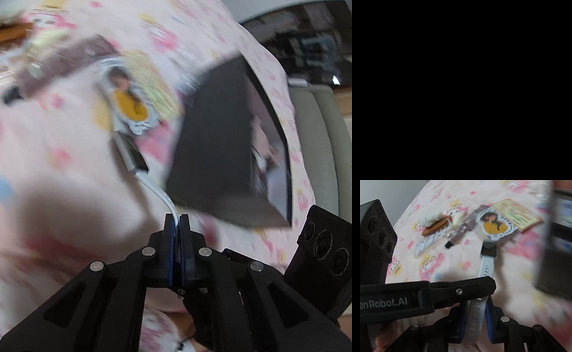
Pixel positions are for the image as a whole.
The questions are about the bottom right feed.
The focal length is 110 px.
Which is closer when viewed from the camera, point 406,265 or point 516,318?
point 516,318

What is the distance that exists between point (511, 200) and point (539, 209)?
0.221 ft

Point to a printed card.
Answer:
(519,215)

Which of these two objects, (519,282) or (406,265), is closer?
(519,282)

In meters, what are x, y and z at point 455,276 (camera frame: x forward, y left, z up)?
(0.196, 0.018, -0.017)

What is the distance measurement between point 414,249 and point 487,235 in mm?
235

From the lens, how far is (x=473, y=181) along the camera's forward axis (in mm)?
296

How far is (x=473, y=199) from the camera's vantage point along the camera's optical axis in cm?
26.5

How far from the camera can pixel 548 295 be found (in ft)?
0.354

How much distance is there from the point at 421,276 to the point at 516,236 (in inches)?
8.51

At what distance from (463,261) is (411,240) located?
25.1 cm

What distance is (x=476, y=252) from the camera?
19.5 cm

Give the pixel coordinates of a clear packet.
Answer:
(427, 245)

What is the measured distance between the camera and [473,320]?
0.338 feet

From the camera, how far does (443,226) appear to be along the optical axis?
0.282m

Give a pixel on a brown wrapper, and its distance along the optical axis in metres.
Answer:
[467,225], 0.237 metres

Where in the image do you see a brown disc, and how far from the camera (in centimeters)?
(436, 226), 28.9 centimeters

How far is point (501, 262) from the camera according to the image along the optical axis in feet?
0.537

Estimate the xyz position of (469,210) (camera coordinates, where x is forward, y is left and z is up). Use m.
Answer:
(0.255, -0.007, 0.140)

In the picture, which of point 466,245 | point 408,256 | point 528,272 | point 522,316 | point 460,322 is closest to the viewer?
point 460,322

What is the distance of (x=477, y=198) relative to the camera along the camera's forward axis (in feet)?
0.844
